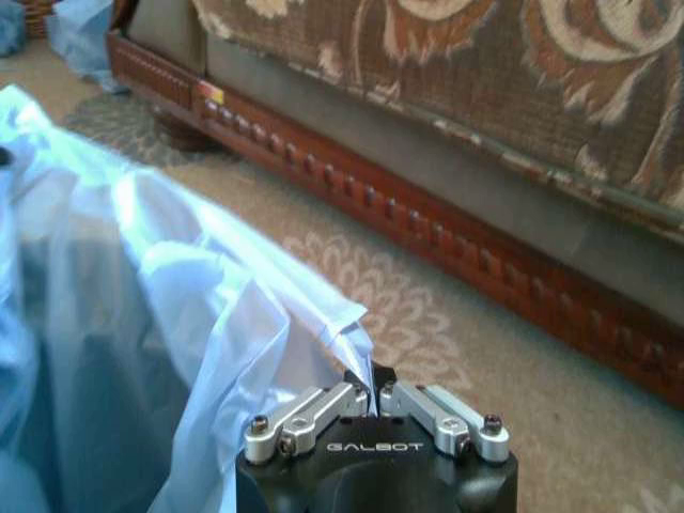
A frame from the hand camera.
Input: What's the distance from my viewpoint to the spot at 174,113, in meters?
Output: Approx. 0.722 m
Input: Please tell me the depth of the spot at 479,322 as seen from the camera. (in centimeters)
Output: Approx. 62.7 cm
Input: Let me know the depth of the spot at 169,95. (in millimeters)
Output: Approx. 707 mm
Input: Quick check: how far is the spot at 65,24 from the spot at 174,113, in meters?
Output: Approx. 0.385 m
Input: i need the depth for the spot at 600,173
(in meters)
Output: Approx. 0.351 m
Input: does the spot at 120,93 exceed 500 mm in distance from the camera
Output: Yes
